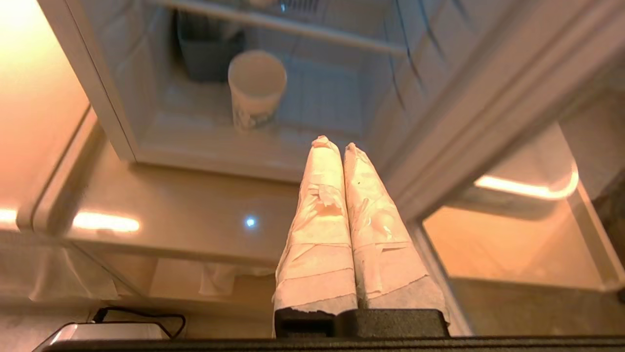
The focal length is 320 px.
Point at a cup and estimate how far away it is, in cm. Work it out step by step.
Position in the image: (256, 87)
Edges: (254, 50), (262, 123)
Apparent span = sqrt((262 - 254)^2 + (123 - 50)^2) = 73 px
True span ≈ 8.7 cm
Depth = focal length * true span / apparent span = 320 * 8.7 / 73 = 38.1 cm
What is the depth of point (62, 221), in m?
0.386
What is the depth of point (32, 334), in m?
1.036
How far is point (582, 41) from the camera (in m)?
0.191
